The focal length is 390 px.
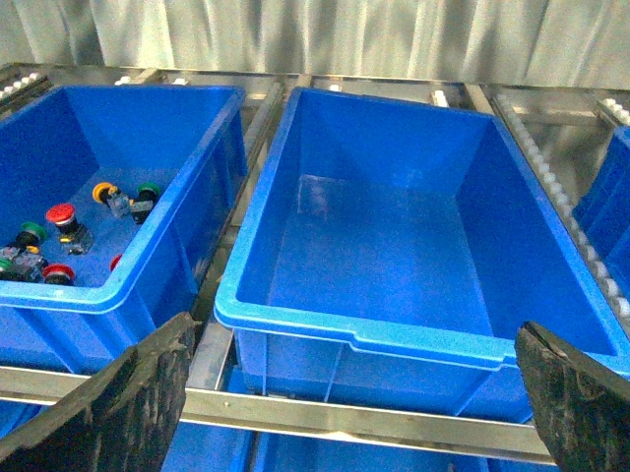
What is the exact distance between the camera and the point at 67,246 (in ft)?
1.88

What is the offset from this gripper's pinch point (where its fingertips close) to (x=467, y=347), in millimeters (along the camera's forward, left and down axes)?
(201, -109, 61)

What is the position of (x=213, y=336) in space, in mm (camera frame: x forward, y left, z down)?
(454, 117, 110)

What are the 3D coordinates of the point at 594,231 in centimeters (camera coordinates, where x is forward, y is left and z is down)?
(59.1, -42.4, -1.5)

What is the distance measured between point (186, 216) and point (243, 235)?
0.354 ft

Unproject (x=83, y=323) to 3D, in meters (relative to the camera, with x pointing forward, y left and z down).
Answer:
(0.357, 0.212, 0.075)

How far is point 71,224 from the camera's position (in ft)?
1.90

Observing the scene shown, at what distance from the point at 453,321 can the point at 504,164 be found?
24.7 centimetres

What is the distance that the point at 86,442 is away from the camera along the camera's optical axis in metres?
0.06

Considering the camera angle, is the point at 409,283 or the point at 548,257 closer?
the point at 548,257

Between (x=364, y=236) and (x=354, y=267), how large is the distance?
0.256ft

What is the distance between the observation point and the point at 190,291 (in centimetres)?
50.0

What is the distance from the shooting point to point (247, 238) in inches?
15.38

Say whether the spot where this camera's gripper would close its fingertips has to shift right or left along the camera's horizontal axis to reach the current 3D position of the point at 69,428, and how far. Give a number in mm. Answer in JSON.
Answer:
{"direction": "left", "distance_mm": 49}

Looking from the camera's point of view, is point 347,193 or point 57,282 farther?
point 347,193

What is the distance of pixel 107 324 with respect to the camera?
0.36 m

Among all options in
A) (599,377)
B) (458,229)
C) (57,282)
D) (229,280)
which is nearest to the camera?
(599,377)

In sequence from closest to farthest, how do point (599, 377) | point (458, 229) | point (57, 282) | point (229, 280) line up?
point (599, 377) < point (229, 280) < point (57, 282) < point (458, 229)

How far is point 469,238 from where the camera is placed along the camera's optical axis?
648mm

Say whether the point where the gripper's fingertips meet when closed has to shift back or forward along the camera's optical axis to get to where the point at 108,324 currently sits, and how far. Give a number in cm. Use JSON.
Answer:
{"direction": "forward", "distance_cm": 25.9}

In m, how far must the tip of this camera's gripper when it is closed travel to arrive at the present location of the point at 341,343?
0.24

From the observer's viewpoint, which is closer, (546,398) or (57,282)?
(546,398)

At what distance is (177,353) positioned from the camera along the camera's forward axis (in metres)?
0.09

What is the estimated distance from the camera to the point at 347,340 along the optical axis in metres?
0.31

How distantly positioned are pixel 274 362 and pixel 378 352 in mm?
119

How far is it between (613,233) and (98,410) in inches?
27.00

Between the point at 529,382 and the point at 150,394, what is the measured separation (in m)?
0.08
